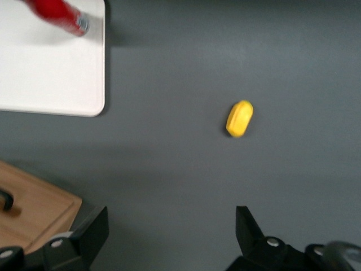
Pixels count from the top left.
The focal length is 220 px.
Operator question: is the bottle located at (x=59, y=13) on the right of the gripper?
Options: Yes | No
No
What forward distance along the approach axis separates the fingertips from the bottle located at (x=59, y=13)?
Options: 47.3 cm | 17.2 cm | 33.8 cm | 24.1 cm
24.1 cm
